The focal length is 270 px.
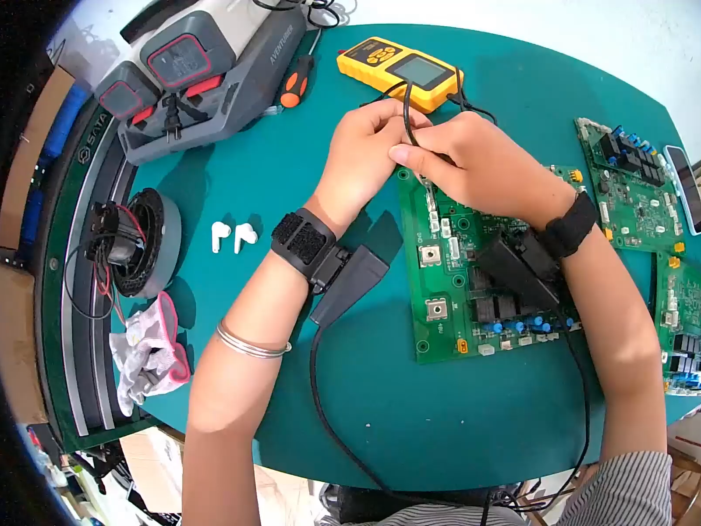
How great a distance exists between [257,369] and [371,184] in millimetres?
164

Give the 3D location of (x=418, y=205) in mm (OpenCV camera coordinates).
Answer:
(59, -50, 227)

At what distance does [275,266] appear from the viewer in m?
0.186

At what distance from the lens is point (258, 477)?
0.567 metres

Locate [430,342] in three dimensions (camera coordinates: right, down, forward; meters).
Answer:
(0.064, 0.066, 0.208)

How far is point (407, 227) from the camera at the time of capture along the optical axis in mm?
226

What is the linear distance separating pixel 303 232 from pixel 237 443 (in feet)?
0.583

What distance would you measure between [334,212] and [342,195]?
0.042 ft

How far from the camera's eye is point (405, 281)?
220mm

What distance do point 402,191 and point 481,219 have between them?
0.245 ft

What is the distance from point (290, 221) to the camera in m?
0.174

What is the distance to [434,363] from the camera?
0.205m

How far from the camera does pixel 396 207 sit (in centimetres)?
23.2

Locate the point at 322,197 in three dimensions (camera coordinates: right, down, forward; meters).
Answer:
(-0.020, -0.046, 0.185)

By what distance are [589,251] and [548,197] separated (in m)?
0.055

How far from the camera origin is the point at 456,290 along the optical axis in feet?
0.691

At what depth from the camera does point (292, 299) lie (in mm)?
197
